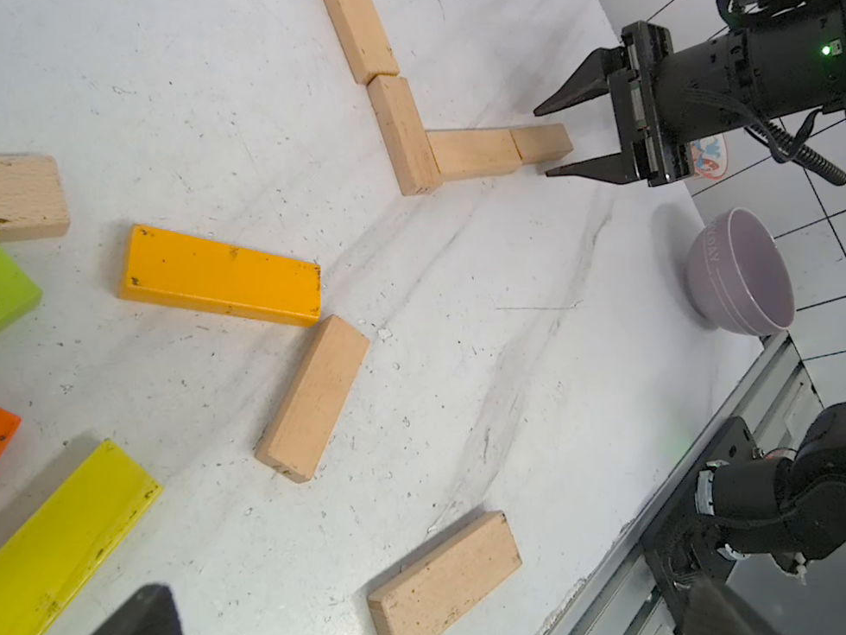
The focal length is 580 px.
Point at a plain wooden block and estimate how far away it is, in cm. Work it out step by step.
Pixel: (438, 588)
Edge pixels: (422, 556), (466, 613)
Apparent span = √((466 − 422)² + (613 − 556)²) = 72 px
Real span ≈ 3.5 cm
Distance from the camera = focal length × real span / apparent span = 580 × 3.5 / 72 = 28.2 cm
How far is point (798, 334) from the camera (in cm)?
67.3
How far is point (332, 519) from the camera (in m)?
0.280
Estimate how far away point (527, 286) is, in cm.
42.4
